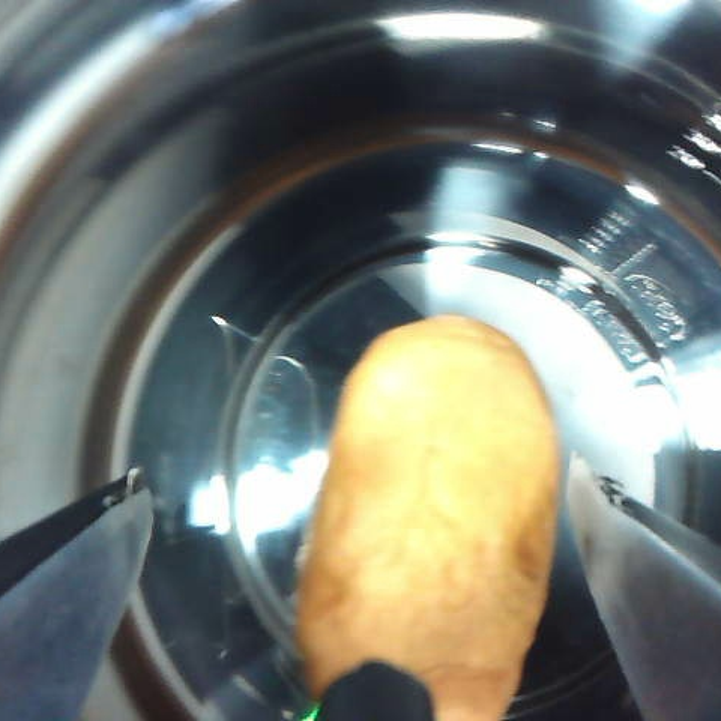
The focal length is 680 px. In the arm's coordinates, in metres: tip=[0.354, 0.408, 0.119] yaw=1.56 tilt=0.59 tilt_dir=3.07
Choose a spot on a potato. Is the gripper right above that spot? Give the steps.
Potato: at (428, 503)
Where the gripper would land: (364, 489)
Error right in the picture ≈ 0.012 m
Error up in the picture ≈ -0.003 m
Picture right, in the arm's axes = (cos(yaw), sin(yaw)) = (cos(1.56), sin(1.56)) = (0.011, 1.000)
Picture up, in the arm's axes = (-sin(yaw), cos(yaw)) = (-1.000, 0.011)
Move = error right × picture right + error up × picture up = 0.012 × (0.011, 1.000) + (-0.003) × (-1.000, 0.011) = (0.003, 0.012) m
Goal = tip + move = (0.354, 0.408) + (0.003, 0.012) = (0.357, 0.420) m
Length of the move = √(0.003² + 0.012²) = 0.012 m
Lined up (within 0.02 m)? 0.012 < 0.02, so yes
